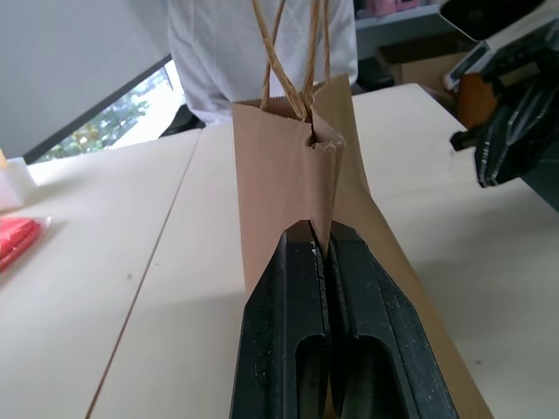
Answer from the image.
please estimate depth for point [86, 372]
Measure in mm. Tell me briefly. Measured from the camera, point [86, 372] is 261 millimeters away.
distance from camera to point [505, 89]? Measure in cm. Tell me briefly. Measured from the camera, point [505, 89] is 19.8 centimeters away.
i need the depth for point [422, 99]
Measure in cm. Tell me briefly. From the viewpoint of this photo, point [422, 99] is 55.2 centimeters away.
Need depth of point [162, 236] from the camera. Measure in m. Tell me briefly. The camera is separated from point [162, 236] by 0.387 meters.
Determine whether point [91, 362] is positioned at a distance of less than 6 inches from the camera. no
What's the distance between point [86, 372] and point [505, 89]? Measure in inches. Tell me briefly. distance from point [86, 372] to point [505, 89] is roughly 13.7 inches
